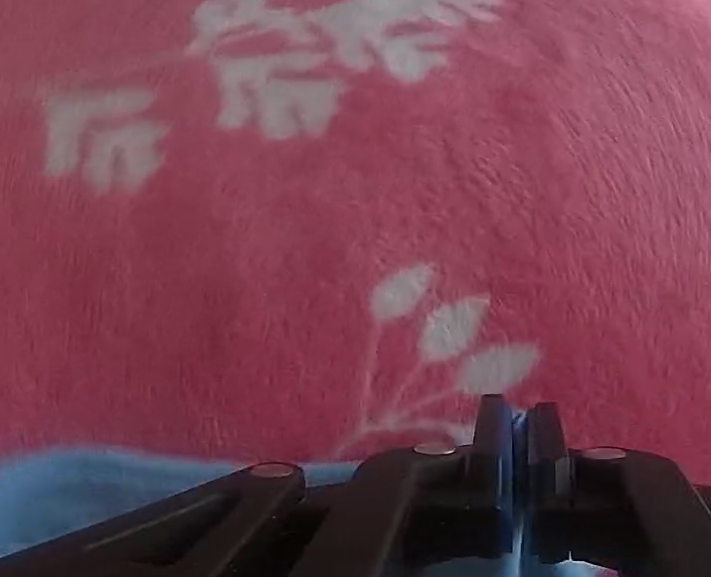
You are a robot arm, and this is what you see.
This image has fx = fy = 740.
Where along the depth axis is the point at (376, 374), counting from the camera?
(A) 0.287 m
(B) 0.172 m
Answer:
B
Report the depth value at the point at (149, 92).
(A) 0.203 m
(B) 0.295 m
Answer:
A
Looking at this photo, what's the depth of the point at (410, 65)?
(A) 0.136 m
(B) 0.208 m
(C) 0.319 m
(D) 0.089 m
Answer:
B
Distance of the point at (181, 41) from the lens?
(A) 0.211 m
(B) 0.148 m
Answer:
A
